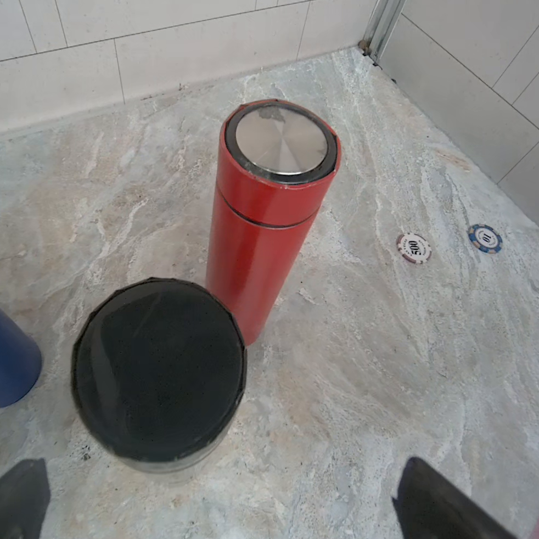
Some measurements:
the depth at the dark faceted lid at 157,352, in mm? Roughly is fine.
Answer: Approximately 131 millimeters.
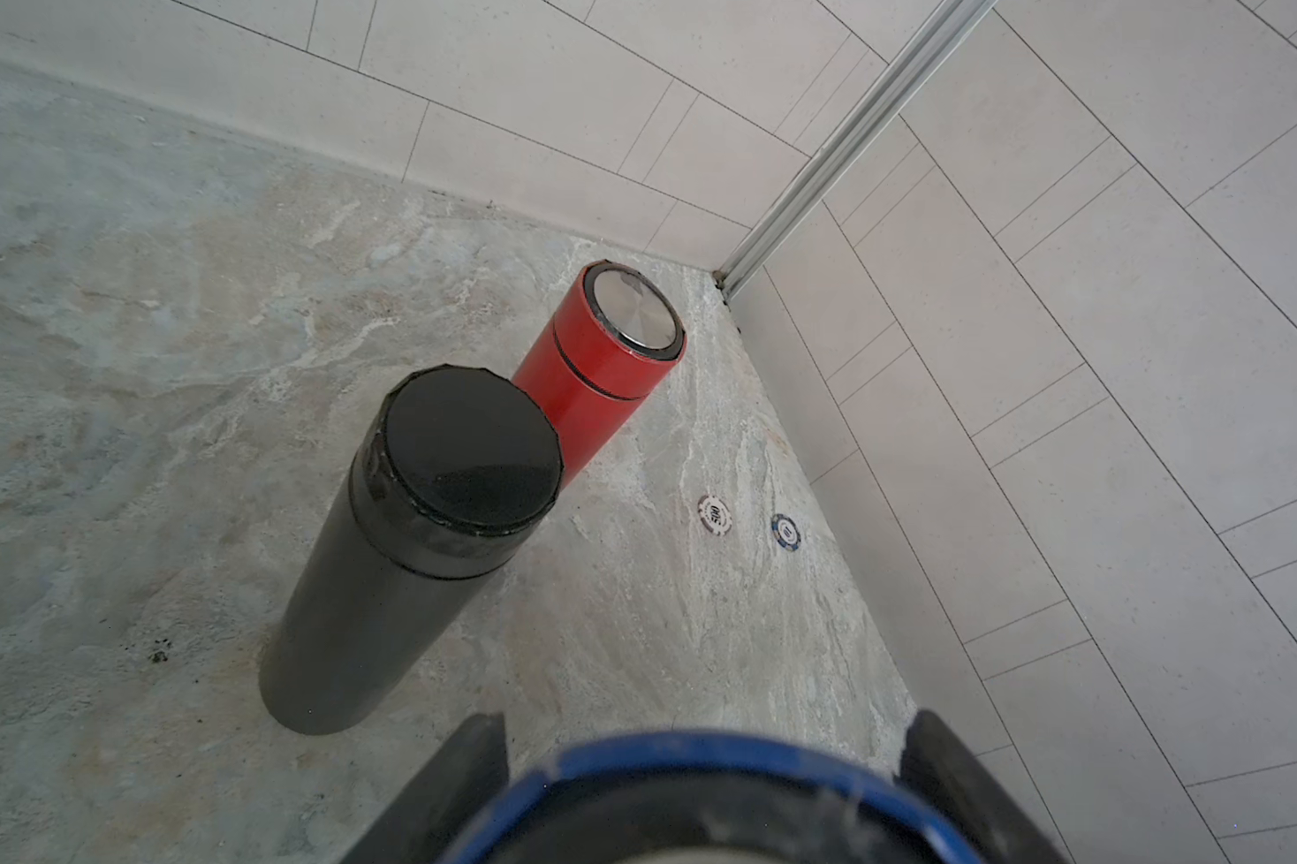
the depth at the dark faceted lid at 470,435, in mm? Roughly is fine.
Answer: Approximately 197 millimeters.
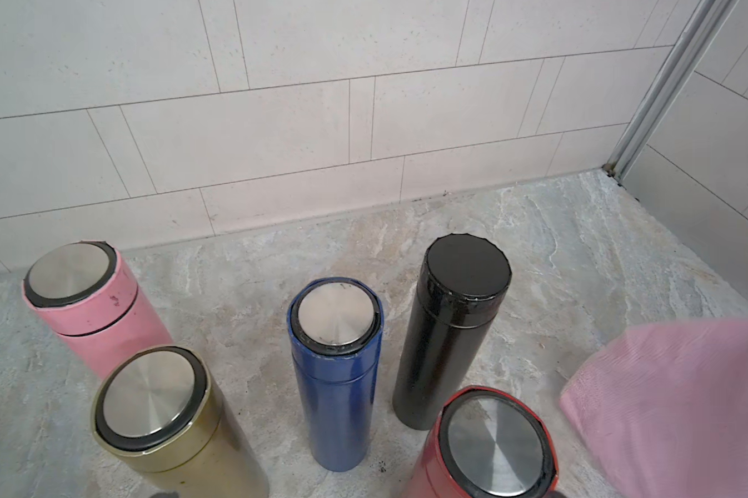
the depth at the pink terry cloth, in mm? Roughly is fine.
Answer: Approximately 301 millimeters.
